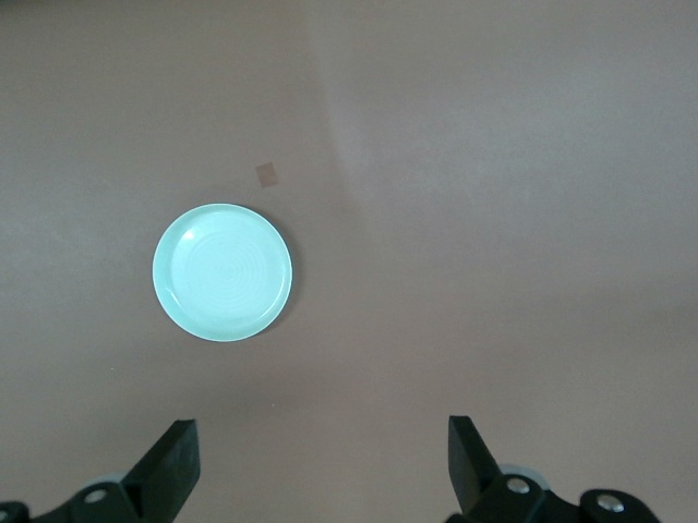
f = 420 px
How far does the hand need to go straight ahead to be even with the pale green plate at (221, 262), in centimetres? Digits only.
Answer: 41.4
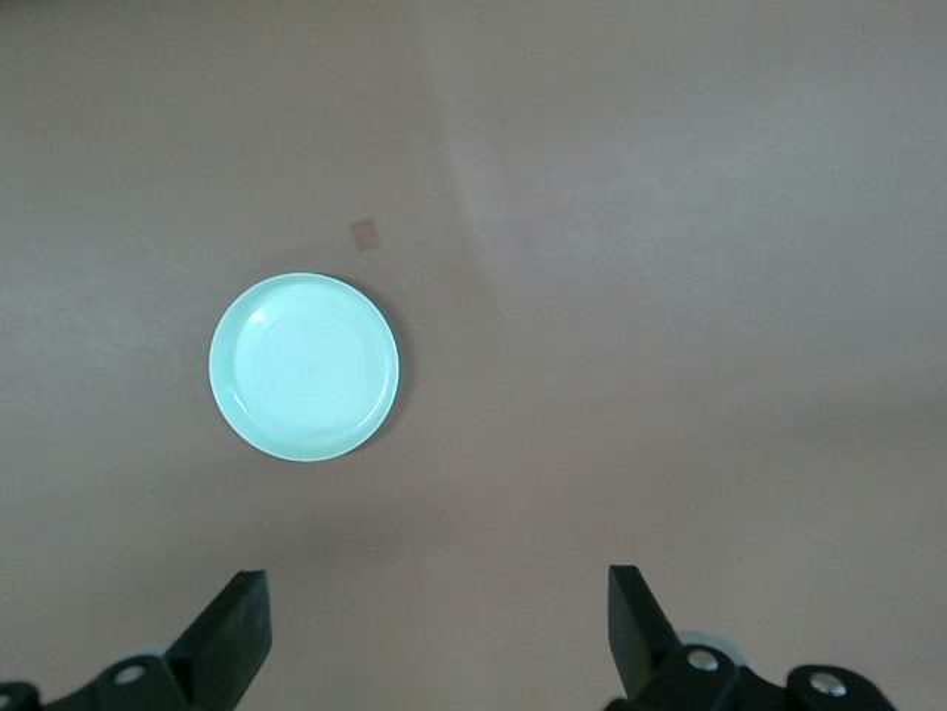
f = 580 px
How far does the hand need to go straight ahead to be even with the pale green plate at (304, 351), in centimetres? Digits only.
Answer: 41.2
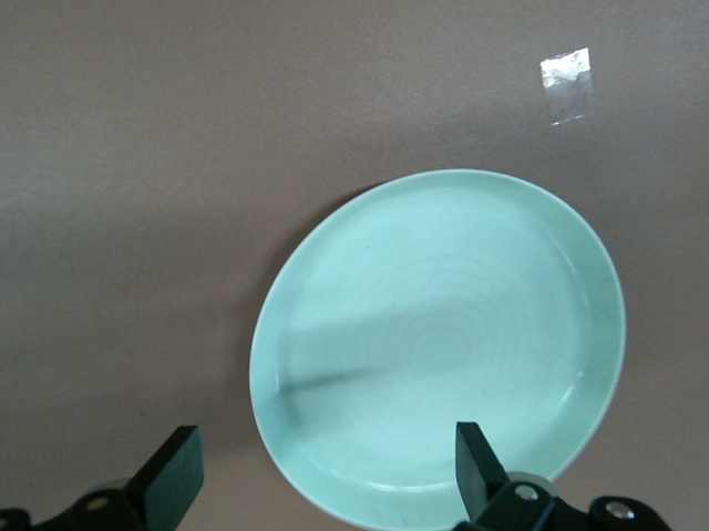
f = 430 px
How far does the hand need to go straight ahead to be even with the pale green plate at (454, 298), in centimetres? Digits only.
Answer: 5.1
